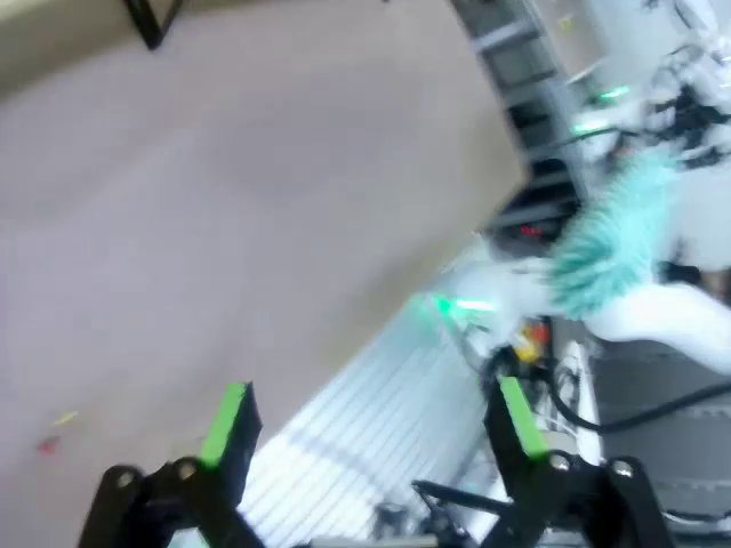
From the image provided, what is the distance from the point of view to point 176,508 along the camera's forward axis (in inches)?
3.22

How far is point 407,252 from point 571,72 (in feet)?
7.197

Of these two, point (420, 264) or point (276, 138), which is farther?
point (420, 264)

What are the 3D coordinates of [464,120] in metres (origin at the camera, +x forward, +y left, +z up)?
(0.714, -0.183, 0.296)

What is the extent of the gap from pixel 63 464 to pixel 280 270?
0.990ft

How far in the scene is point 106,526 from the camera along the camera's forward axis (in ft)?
0.217

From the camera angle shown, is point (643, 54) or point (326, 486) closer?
point (326, 486)

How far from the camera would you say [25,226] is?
0.272 m

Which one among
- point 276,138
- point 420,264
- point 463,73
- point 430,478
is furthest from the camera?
point 430,478

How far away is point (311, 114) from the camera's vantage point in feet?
1.601

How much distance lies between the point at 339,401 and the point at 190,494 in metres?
0.595

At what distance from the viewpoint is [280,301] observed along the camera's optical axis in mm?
443

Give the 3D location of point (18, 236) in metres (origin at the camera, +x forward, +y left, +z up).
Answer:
(0.268, 0.300, 0.038)

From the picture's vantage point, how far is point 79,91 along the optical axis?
306 millimetres

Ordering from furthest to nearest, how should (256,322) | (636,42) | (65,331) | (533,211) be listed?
(636,42), (533,211), (256,322), (65,331)

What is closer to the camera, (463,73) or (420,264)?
(420,264)

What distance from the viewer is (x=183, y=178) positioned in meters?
0.379

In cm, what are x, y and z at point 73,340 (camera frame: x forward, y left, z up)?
(29.6, 25.4, -5.3)

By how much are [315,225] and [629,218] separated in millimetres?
346

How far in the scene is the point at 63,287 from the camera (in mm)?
294

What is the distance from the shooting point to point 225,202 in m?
0.408

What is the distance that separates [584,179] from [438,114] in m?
1.798

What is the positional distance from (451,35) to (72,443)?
89.1 cm
